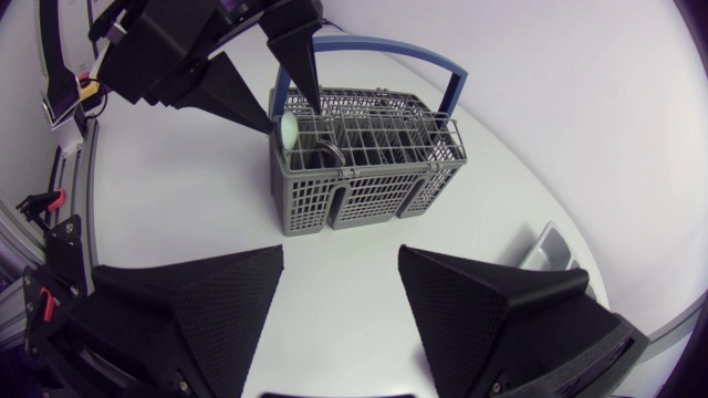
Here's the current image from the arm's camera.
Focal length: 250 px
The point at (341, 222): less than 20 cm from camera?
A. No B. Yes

A.

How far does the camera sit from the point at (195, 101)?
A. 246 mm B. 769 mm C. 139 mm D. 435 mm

C.

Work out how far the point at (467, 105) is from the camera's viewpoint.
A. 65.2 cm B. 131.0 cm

A.

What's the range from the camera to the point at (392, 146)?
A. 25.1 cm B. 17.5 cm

A.

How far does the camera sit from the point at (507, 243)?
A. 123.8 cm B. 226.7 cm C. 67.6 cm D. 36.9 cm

D.

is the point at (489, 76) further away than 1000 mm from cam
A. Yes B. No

B.

